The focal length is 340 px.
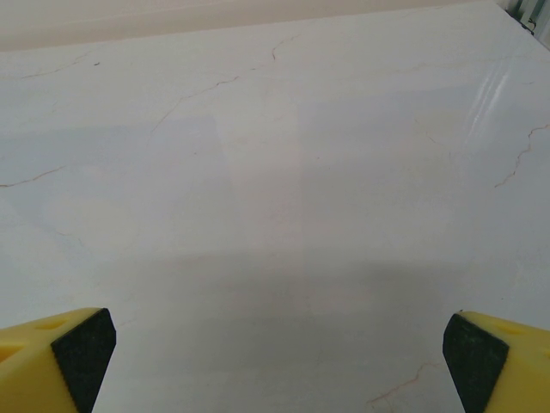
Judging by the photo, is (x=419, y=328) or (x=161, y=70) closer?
(x=419, y=328)

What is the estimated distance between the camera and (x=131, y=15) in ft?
1.262

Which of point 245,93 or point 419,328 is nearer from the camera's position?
point 419,328

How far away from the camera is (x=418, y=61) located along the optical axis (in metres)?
0.301

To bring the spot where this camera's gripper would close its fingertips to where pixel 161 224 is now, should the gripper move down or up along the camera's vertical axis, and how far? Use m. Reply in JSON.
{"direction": "up", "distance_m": 0.022}

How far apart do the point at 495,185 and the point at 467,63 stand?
0.146 meters

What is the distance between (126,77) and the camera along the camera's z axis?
1.086ft

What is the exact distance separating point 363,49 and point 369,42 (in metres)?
0.015

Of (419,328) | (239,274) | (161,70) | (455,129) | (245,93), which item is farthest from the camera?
(161,70)

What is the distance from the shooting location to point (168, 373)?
15.4 cm

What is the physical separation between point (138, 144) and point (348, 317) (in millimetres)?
200

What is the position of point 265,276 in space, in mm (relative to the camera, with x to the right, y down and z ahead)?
(-4, 37, 181)

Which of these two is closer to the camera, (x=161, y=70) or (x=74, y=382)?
(x=74, y=382)

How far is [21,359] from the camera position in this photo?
0.211 ft

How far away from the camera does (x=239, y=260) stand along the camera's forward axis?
7.45 inches

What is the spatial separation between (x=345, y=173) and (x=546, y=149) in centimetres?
13.3

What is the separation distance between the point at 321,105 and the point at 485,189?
13.4 cm

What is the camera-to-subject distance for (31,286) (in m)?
0.190

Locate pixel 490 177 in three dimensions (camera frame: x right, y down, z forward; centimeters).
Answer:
(13.6, -1.8, 21.0)

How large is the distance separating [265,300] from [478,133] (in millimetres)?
189

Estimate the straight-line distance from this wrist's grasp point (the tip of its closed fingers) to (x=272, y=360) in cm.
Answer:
7.0

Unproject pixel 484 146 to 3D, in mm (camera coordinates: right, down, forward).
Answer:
(143, -41, 227)

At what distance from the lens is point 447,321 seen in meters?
0.158

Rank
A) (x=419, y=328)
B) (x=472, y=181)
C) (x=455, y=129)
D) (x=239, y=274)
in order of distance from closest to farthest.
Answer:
(x=419, y=328), (x=239, y=274), (x=472, y=181), (x=455, y=129)

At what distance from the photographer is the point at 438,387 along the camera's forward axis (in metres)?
0.141

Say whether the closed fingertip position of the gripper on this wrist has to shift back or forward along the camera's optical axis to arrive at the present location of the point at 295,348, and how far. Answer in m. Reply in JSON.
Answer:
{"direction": "forward", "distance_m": 0.062}

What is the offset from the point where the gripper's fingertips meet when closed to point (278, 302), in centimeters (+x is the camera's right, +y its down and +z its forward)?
(0.1, 1.5, 7.7)
